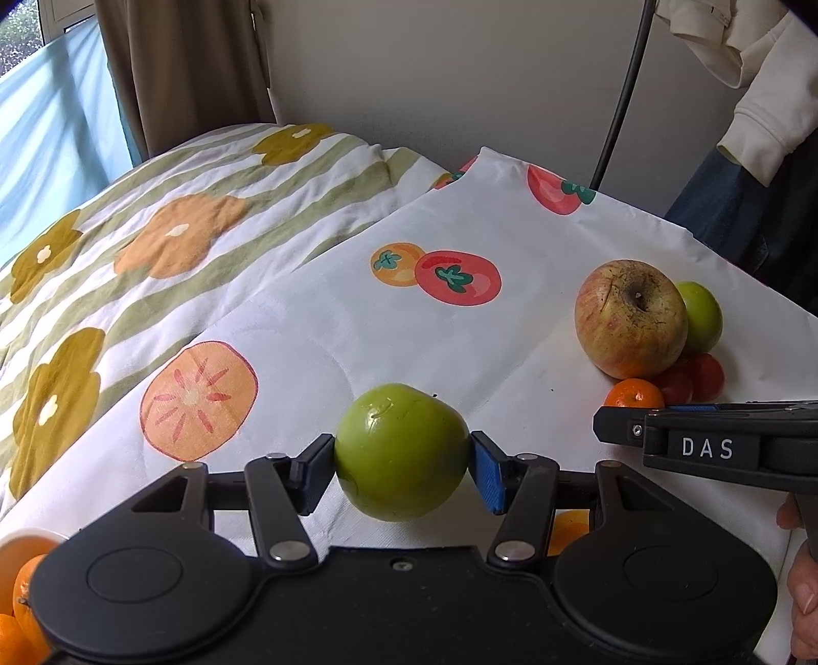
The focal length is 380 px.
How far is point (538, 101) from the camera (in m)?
0.64
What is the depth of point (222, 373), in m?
0.22
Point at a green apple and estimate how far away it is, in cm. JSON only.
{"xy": [402, 444], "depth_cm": 12.5}
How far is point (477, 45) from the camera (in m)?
0.62
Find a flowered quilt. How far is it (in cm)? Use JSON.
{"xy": [106, 296], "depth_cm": 51.4}
